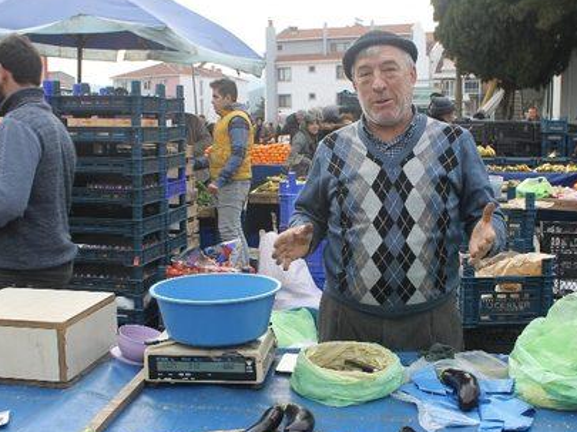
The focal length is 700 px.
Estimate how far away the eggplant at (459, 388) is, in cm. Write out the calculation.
Edges: (448, 367), (475, 408)
Actual size ≈ 17.2 cm
Apparent size = √((475 − 448)² + (408 − 367)²) = 49 px
Depth = focal length × actual size / apparent size = 700 × 17.2 / 49 = 245.7 cm
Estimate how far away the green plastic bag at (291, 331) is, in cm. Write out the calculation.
Edges: (271, 328), (316, 328)
Actual size ≈ 27.2 cm
Apparent size = 316 − 271 = 45 px
Depth = focal length × actual size / apparent size = 700 × 27.2 / 45 = 423.1 cm
